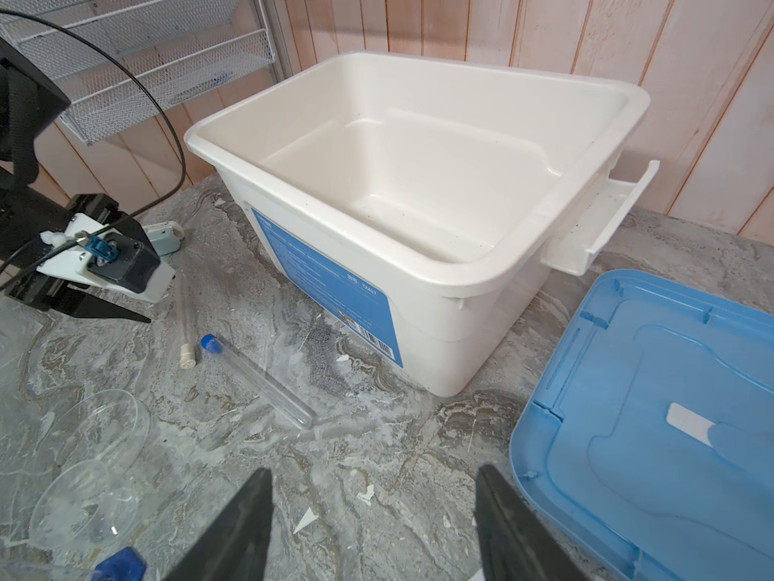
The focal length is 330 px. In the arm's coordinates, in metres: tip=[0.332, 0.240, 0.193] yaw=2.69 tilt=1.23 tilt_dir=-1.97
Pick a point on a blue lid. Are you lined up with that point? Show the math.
Blue lid: at (693, 441)
Going straight down, the gripper lands at: (409, 570)
Gap right in the image ~ 0.212 m
Gap up in the image ~ 0.063 m
Image right, in the arm's axes = (cos(yaw), sin(yaw)) = (cos(2.69), sin(2.69)) = (-0.900, 0.436)
Image up, in the arm's axes = (-sin(yaw), cos(yaw)) = (-0.436, -0.900)
Move = gap right * image right + gap up * image up = 0.212 * (-0.900, 0.436) + 0.063 * (-0.436, -0.900) = (-0.218, 0.036) m
New position = tip + move = (0.332, 0.240) + (-0.218, 0.036) = (0.114, 0.276) m
Distance to move = sqrt((-0.218)**2 + 0.036**2) = 0.221 m
Lined up (within 0.02 m)? 0.221 >= 0.02, so no
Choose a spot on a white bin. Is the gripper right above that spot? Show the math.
White bin: at (417, 179)
Going straight down, the gripper lands at: (409, 570)
Gap right in the image ~ 0.046 m
Gap up in the image ~ 0.365 m
Image right, in the arm's axes = (cos(yaw), sin(yaw)) = (cos(2.69), sin(2.69)) = (-0.900, 0.436)
Image up, in the arm's axes = (-sin(yaw), cos(yaw)) = (-0.436, -0.900)
Move = gap right * image right + gap up * image up = 0.046 * (-0.900, 0.436) + 0.365 * (-0.436, -0.900) = (-0.201, -0.308) m
New position = tip + move = (0.332, 0.240) + (-0.201, -0.308) = (0.131, -0.068) m
Distance to move = sqrt((-0.201)**2 + (-0.308)**2) = 0.368 m
Lined up (within 0.02 m)? 0.368 >= 0.02, so no
